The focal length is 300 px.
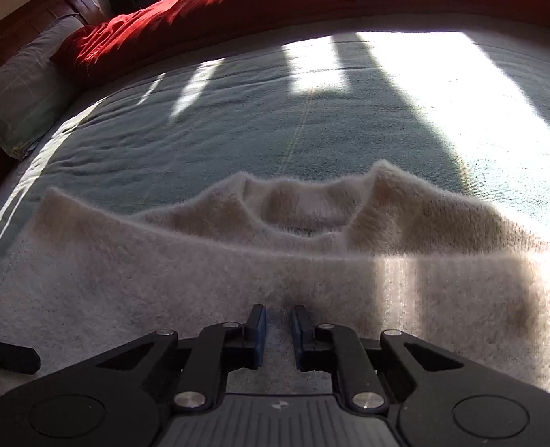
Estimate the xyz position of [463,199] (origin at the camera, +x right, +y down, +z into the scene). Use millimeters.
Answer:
(123, -17, 171)

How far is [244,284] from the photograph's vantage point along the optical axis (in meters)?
0.157

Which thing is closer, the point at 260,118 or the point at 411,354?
the point at 411,354

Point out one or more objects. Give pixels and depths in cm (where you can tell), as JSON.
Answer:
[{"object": "blue-green bed cover", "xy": [291, 126], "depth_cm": 31.8}, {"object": "cream fuzzy sweater", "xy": [291, 280], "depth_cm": 15.2}, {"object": "checked pillow", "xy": [19, 96]}]

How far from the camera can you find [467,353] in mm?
112

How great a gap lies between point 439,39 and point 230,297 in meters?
0.486

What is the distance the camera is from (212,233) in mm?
232

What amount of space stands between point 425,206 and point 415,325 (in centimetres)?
8.4

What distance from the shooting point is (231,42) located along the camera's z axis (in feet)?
1.963

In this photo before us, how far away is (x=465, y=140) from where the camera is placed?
23.2 cm

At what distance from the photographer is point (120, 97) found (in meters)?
0.623

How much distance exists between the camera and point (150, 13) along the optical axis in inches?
31.86

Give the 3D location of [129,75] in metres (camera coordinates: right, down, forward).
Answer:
(-0.429, -0.446, 0.747)

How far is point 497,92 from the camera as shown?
0.258 metres

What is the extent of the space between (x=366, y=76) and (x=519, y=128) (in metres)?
0.199

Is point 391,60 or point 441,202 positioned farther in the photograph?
point 391,60

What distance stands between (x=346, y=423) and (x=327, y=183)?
7.74 inches

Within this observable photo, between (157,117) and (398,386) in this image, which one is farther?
(157,117)
